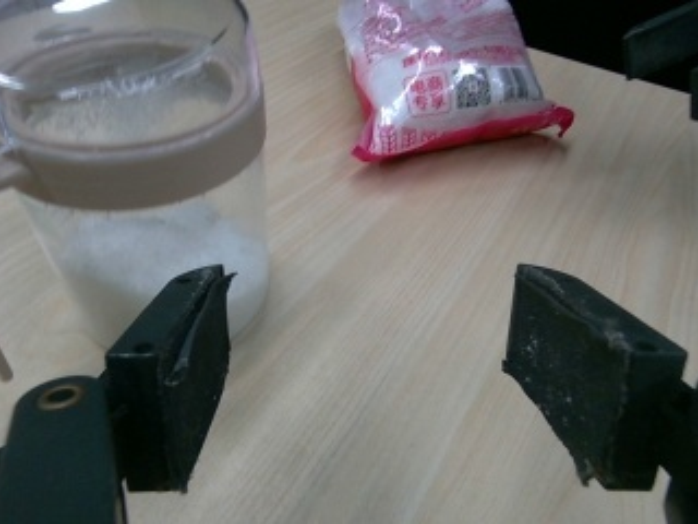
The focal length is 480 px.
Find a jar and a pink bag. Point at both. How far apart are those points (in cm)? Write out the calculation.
Jar: pixel (131, 132), depth ≈ 11.6 cm
Pink bag: pixel (448, 75), depth ≈ 26.1 cm
Gap across the image ≈ 13.4 cm
Depth gap = 26.1 − 11.6 = 14.5 cm
Straight-line distance = √(gap across the image² + depth gap²) = √(13.4² + 14.5²) = 19.7 cm
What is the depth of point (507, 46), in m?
0.28
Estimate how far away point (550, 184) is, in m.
0.28
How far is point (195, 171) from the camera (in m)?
0.12
